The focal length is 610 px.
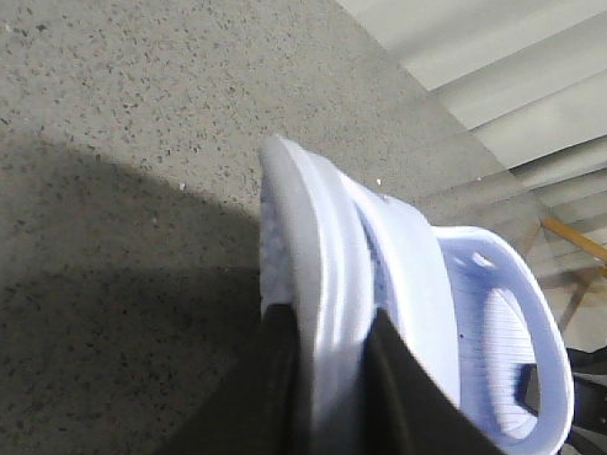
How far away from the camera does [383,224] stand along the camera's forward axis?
141 mm

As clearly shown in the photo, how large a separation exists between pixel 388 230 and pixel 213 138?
6.74 inches

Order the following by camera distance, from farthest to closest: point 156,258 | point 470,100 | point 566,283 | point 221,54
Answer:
point 566,283, point 470,100, point 221,54, point 156,258

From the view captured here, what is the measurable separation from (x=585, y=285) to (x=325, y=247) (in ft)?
3.924

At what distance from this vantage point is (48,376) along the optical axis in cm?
19.0

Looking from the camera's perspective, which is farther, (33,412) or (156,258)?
(156,258)

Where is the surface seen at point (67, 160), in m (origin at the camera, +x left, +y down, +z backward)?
(0.084, -0.024, -0.219)

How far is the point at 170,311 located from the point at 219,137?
98 mm

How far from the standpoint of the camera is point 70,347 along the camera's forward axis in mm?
199

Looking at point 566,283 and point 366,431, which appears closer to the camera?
point 366,431

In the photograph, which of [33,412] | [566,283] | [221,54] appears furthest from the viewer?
[566,283]

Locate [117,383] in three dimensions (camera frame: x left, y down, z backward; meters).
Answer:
(0.062, 0.051, -0.211)

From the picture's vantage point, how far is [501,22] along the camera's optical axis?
0.549 m

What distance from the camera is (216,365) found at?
0.254 meters

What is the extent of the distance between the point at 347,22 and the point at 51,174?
34.2 centimetres

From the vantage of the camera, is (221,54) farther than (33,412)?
Yes

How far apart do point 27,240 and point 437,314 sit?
0.130 metres

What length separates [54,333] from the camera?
196mm

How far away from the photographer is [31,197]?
0.667 ft

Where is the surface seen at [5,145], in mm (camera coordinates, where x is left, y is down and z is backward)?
(96, -27, -201)

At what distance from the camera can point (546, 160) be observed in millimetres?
893

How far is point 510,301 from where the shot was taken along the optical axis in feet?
0.860
